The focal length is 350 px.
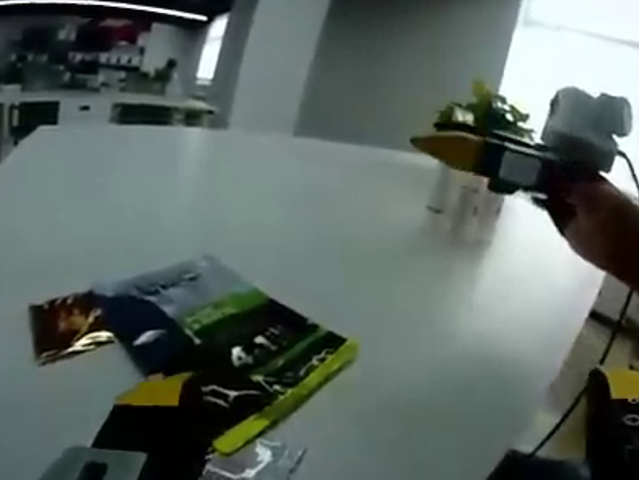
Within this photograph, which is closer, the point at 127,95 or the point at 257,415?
the point at 257,415

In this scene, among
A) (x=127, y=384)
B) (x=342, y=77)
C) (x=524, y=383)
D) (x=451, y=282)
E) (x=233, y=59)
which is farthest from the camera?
(x=342, y=77)

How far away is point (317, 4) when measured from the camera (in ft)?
8.936

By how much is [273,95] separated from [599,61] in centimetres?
274.2

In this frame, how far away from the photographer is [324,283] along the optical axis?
0.976 feet

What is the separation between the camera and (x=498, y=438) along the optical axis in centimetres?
15.3

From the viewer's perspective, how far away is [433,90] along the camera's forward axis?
268.5 cm

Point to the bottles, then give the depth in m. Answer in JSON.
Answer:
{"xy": [462, 200], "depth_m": 0.456}

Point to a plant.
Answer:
[480, 111]

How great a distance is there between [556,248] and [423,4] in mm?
3123

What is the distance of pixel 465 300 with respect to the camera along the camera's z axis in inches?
12.14

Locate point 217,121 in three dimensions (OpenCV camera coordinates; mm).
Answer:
(-985, -1064, 2980)

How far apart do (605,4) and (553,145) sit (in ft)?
9.010

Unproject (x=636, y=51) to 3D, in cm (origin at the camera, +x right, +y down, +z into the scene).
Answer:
(213.6, -133.0, 135.6)

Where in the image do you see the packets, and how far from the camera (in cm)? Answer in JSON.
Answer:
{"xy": [221, 329], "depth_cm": 21.1}

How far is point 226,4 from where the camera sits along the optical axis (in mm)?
4389

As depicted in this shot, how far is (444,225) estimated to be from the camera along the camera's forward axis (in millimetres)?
481

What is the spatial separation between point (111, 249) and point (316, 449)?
0.784 ft

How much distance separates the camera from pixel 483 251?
0.456 metres

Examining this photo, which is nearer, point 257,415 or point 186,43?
point 257,415
